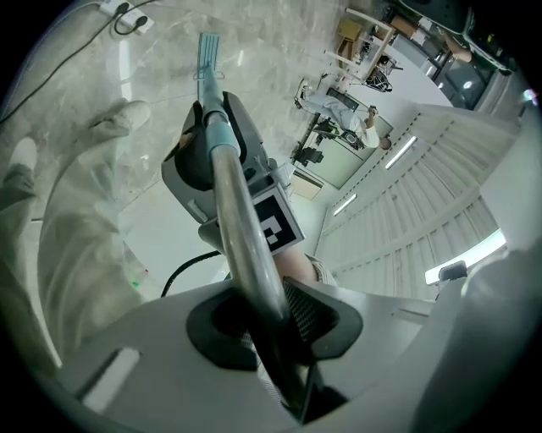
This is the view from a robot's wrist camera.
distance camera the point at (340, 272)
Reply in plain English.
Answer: I'd say 2.87 m.
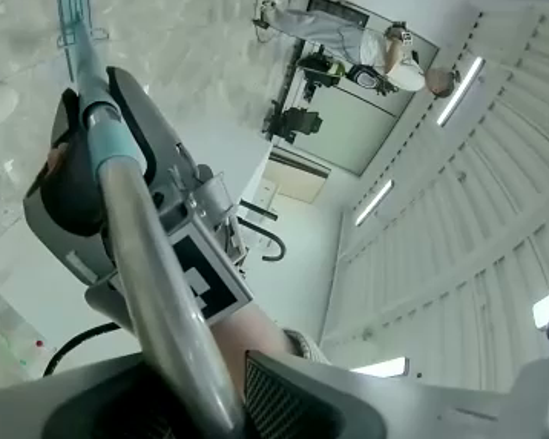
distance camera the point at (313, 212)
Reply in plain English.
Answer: I'd say 5.94 m.
